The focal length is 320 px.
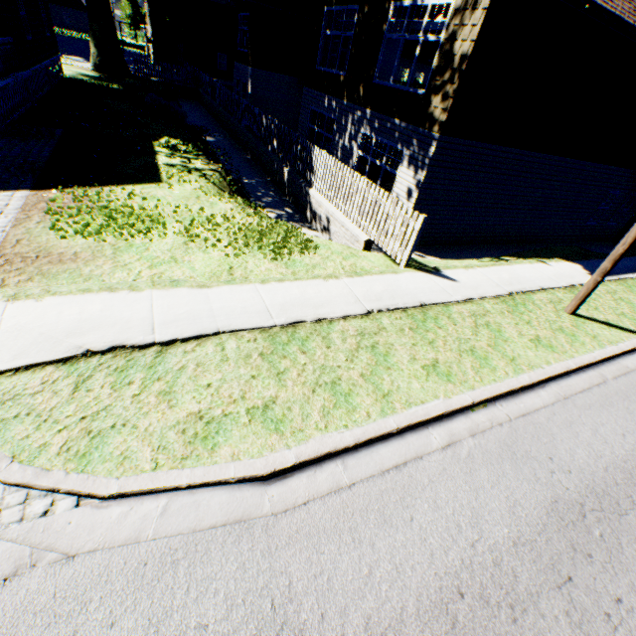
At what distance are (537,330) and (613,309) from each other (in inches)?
130

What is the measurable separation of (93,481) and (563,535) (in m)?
4.66

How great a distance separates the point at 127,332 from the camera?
13.9ft

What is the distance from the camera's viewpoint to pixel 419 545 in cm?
301

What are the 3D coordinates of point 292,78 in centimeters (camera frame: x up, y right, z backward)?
(1797, -190, -2381)

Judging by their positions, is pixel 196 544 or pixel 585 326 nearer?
pixel 196 544

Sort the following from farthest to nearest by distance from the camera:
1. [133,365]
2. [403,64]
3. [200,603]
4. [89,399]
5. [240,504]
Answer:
[403,64], [133,365], [89,399], [240,504], [200,603]

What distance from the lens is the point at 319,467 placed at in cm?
341

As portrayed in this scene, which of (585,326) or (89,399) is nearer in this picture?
(89,399)

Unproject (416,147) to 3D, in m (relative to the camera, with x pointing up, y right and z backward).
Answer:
(5.26, 3.05, -9.82)

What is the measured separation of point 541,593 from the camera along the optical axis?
9.45 ft

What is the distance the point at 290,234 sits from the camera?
26.0ft

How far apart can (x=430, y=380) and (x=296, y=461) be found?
2.36 meters

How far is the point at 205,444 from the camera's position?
3.24 metres

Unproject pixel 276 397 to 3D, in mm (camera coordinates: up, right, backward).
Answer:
(-962, -502, -3873)

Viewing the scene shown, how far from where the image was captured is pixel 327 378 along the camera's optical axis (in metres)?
4.27

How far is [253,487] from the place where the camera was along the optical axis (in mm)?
3121

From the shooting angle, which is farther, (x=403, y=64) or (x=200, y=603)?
(x=403, y=64)

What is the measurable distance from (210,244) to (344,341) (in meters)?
3.74

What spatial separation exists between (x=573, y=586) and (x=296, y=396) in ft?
10.6

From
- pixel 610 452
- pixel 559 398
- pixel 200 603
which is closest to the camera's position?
pixel 200 603

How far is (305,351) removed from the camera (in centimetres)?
459

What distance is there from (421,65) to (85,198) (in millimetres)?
36948
